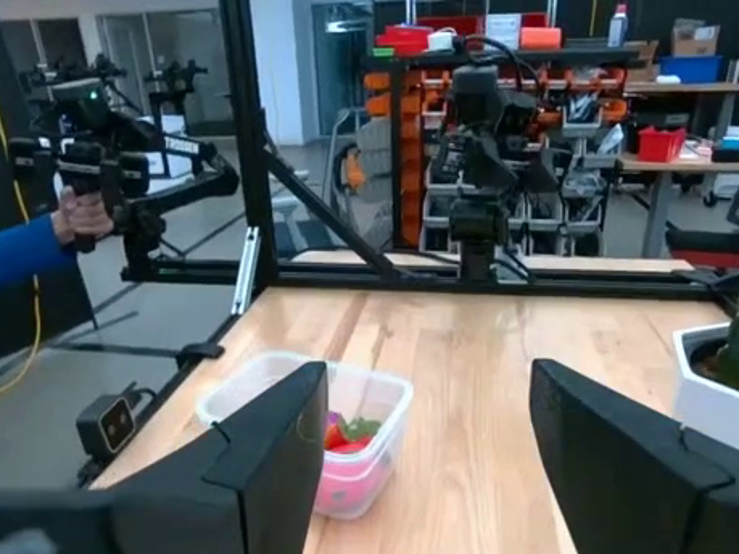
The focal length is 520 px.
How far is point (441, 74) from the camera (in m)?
2.44
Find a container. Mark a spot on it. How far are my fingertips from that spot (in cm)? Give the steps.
Where the fingertips would meet: pixel (427, 381), depth ~ 10.9 cm
Container: pixel (694, 70), depth ~ 406.8 cm
Ahead = object depth - fingertip depth = 406.8 - 10.9 = 395.9 cm
Right of the fingertips ~ 249.5 cm
Down from the fingertips ~ -176.9 cm
Straight-line distance = sqrt(ahead**2 + right**2 + down**2) = sqrt(395.9**2 + 249.5**2 + (-176.9)**2) = 500.3 cm
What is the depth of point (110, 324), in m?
2.63
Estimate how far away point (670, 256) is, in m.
2.58
